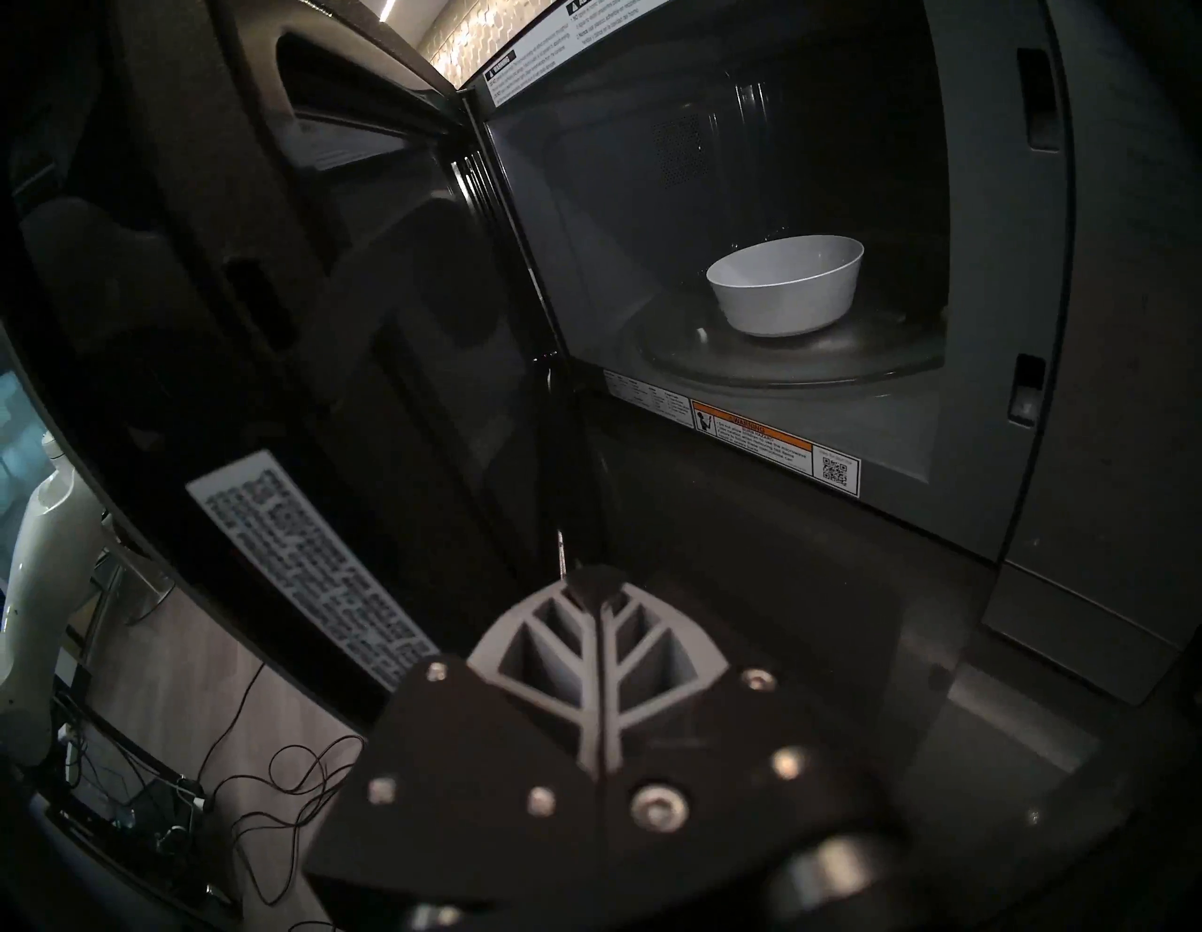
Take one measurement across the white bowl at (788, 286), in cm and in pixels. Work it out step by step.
Physical span ≈ 10.0 cm
Edges: (717, 298), (858, 276)
Apparent span = sqrt((858 - 717)^2 + (298 - 276)^2) = 143 px
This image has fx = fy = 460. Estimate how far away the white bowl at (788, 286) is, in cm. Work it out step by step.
Distance = focal length * physical span / apparent span = 460 * 10.0 / 143 = 32.2 cm
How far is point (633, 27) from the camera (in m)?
0.195
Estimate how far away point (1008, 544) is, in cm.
14.9
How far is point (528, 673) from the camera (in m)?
0.088
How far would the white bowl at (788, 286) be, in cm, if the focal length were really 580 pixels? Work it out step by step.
Distance = focal length * physical span / apparent span = 580 * 10.0 / 143 = 40.6 cm
